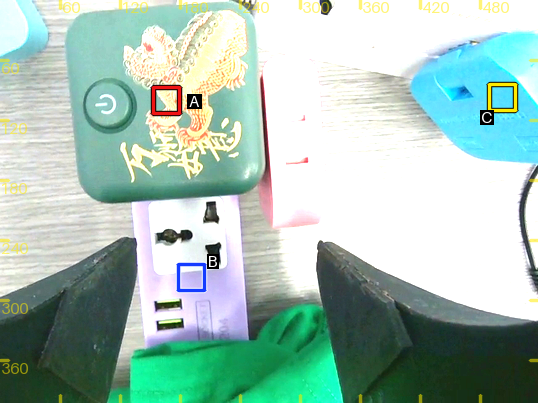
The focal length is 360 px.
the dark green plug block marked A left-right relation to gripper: Left
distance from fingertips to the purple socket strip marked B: 3.0 centimetres
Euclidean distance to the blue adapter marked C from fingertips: 12.1 centimetres
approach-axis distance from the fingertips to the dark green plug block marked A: 0.7 centimetres
